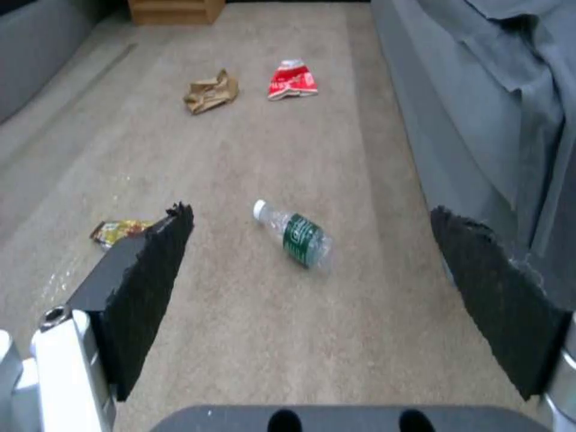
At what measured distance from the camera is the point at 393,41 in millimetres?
938

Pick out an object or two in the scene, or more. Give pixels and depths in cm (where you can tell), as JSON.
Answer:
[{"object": "red-and-white packet", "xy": [293, 80], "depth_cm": 98.0}, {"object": "tan paper scrap", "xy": [210, 93], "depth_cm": 92.6}, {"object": "clear green-labelled bottle", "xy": [297, 237]}, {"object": "yellow-brown snack wrapper", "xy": [117, 231]}]

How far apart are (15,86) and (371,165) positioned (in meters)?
1.137

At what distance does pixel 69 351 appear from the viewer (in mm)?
61

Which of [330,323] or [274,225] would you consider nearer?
[330,323]

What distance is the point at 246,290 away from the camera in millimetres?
536

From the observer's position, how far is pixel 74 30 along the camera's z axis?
4.100ft

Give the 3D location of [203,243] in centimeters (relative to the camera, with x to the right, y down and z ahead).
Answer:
(-17.7, 4.1, 60.4)

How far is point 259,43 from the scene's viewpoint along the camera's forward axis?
1278mm

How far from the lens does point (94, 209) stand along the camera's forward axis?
67.0 centimetres

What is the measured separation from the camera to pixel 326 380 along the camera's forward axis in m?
0.441

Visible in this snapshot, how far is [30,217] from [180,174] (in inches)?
13.09

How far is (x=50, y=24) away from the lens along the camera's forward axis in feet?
3.605

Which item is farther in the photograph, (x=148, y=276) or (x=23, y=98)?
(x=23, y=98)

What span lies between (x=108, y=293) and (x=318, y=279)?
0.490m

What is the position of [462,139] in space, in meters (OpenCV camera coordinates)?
(0.279, -0.094, 0.463)

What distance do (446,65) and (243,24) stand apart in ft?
3.829

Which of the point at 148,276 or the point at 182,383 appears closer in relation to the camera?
the point at 148,276
